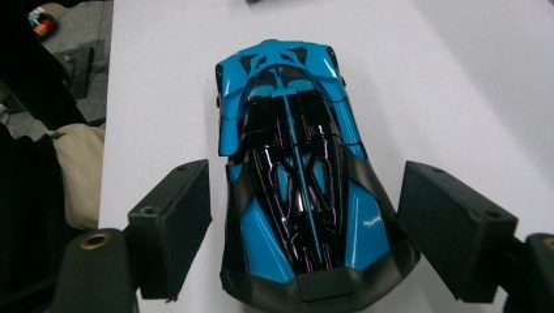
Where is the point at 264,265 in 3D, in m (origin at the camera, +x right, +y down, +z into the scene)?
(-0.003, 0.030, 0.077)

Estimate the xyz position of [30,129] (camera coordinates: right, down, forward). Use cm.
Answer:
(-94.5, -10.2, 108.3)

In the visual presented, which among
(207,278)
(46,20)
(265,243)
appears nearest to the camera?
(265,243)

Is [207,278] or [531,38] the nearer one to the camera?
[207,278]

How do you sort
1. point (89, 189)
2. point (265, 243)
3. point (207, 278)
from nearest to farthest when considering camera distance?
1. point (265, 243)
2. point (207, 278)
3. point (89, 189)

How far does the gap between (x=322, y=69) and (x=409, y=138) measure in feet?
0.197

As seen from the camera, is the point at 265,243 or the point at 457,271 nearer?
the point at 457,271

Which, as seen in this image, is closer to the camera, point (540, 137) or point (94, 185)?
point (540, 137)

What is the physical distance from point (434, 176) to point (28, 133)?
1.412 m

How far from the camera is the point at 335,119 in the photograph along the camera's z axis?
113 millimetres

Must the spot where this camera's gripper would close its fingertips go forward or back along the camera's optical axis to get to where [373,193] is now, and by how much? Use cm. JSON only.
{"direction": "back", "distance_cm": 2.0}

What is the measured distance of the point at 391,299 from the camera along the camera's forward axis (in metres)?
0.116

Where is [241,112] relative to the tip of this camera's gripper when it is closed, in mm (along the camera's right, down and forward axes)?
(-24, -25, 9)

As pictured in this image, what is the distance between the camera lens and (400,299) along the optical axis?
0.116m

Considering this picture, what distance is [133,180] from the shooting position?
15.3 cm

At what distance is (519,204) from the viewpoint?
13.1 centimetres

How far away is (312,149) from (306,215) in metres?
0.024

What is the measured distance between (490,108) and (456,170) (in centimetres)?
4.8

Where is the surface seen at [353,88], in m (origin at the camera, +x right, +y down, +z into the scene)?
(0.047, -0.042, 0.173)

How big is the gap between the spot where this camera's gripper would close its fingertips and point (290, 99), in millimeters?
29

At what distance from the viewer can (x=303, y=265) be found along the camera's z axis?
0.245ft

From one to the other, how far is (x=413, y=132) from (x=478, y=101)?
1.79 inches

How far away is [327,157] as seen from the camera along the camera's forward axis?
9.6cm

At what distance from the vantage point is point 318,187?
9.0 cm

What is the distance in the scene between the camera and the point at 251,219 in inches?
3.42

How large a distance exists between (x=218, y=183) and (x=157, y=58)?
112 mm

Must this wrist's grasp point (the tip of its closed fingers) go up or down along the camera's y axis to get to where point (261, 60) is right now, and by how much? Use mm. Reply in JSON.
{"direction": "up", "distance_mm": 59}
